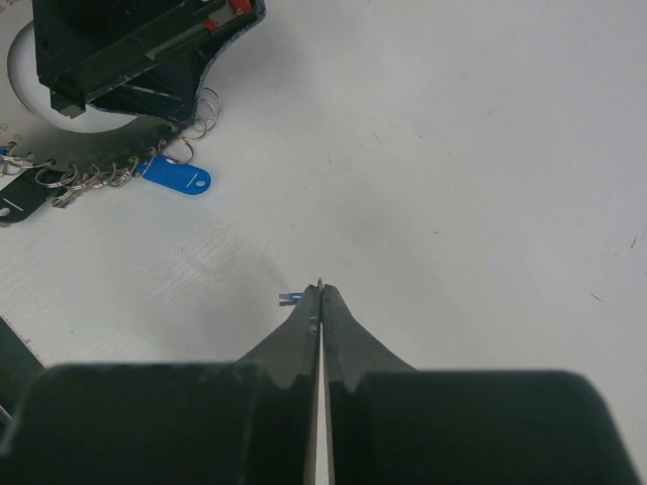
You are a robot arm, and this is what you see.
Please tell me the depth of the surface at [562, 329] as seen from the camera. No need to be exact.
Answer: 32 cm
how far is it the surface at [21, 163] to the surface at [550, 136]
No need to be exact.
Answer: 40 cm
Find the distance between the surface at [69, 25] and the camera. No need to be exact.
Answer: 15 cm
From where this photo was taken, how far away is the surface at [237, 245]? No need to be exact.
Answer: 27 cm
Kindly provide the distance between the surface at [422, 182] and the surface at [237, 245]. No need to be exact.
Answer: 15 cm
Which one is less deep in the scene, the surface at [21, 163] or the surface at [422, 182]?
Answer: The surface at [21, 163]
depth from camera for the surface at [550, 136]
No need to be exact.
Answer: 34 cm
